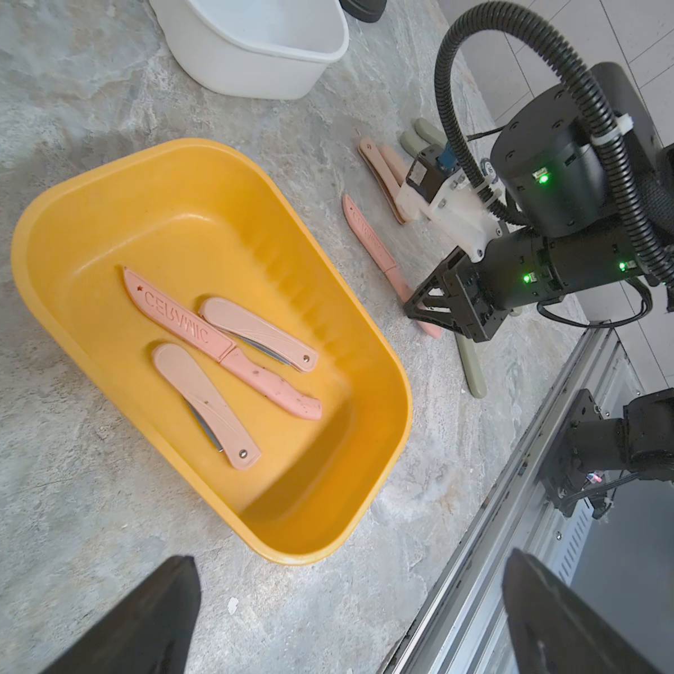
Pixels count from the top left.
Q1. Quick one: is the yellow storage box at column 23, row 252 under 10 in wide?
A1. Yes.

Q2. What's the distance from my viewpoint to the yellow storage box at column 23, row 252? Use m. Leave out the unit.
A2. 0.175

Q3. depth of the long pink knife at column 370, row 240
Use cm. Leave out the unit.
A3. 39.1

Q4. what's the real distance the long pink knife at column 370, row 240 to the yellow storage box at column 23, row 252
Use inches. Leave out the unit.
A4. 11.1

